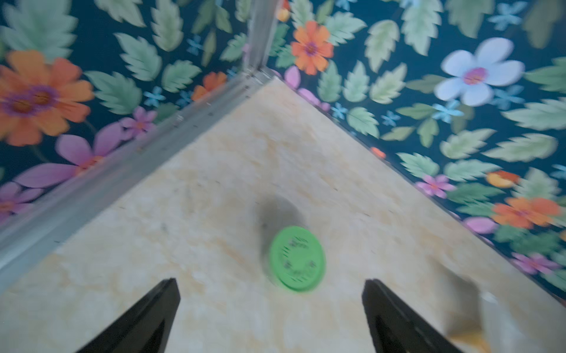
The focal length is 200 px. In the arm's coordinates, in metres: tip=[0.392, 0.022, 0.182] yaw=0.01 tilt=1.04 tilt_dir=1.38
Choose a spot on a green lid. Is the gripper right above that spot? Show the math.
Green lid: pixel (297, 258)
Where the gripper would land: (229, 297)
Gap right in the picture ≈ 0.066 m
Gap up in the picture ≈ 0.035 m
Picture right, in the arm's axes = (cos(yaw), sin(yaw)) = (cos(0.01), sin(0.01)) = (1.000, 0.010)
Picture up, in the arm's axes = (-sin(yaw), cos(yaw)) = (-0.010, 1.000)
Move = gap right × picture right + gap up × picture up = 0.066 × (1.000, 0.010) + 0.035 × (-0.010, 1.000) = (0.066, 0.036) m
Goal = tip + move = (0.392, 0.022) + (0.066, 0.036) = (0.458, 0.058) m
Distance to move = √(0.066² + 0.036²) = 0.075 m
Lined up (within 0.02 m)? 0.075 ≥ 0.02, so no
